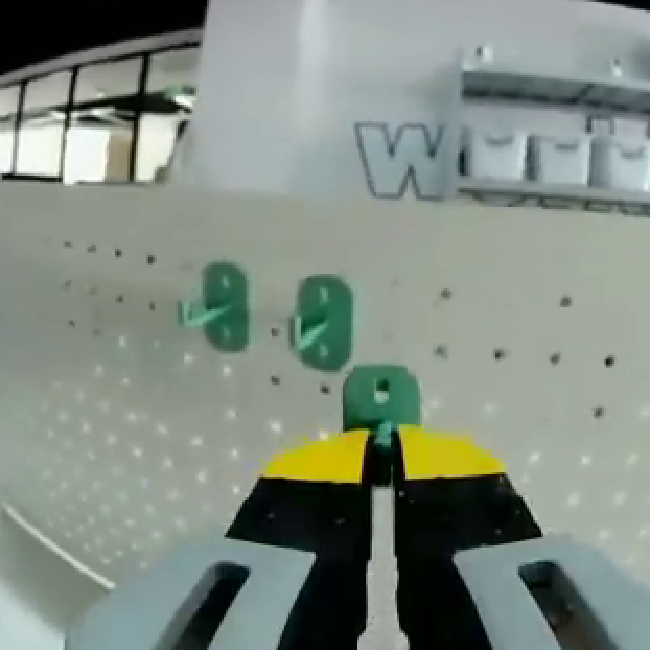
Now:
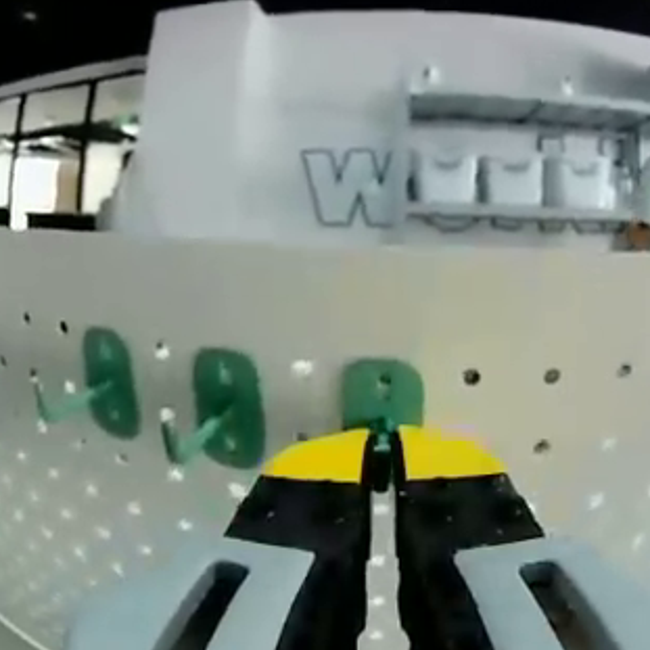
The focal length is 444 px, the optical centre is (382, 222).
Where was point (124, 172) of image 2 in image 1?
[178, 142]
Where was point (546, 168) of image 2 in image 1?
[594, 149]
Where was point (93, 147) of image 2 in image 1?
[146, 118]
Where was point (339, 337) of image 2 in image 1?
[416, 275]
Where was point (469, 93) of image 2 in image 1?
[520, 72]
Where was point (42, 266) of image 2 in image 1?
[172, 223]
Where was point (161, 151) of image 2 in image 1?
[215, 122]
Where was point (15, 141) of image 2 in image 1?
[66, 112]
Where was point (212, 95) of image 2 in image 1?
[267, 68]
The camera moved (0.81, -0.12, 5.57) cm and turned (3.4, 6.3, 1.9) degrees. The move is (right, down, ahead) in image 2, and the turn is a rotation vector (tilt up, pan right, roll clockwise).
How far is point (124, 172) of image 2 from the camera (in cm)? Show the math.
Match in image 1: (178, 142)
Lens distortion: too large to triangulate
Estimated depth ~ 234.1 cm
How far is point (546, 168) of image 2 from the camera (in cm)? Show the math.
Match in image 1: (594, 149)
Lens distortion: too large to triangulate
Estimated depth ~ 202.5 cm
